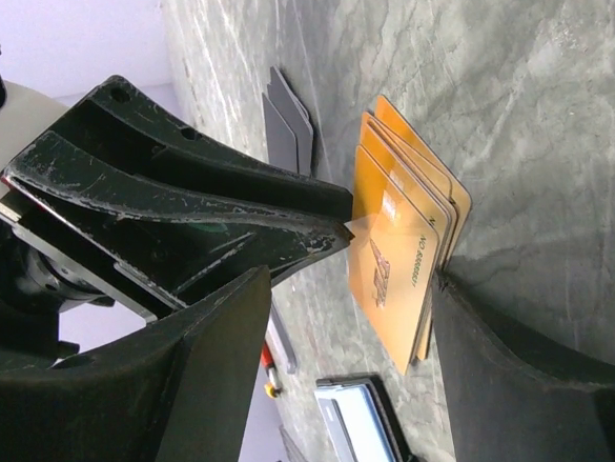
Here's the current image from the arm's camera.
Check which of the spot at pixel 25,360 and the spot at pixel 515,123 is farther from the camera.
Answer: The spot at pixel 25,360.
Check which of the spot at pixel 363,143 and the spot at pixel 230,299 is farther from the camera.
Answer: The spot at pixel 363,143.
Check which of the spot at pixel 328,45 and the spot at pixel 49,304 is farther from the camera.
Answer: The spot at pixel 49,304.
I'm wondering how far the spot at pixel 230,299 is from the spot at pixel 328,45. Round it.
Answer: Roughly 11cm.
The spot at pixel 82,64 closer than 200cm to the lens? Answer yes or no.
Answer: Yes.
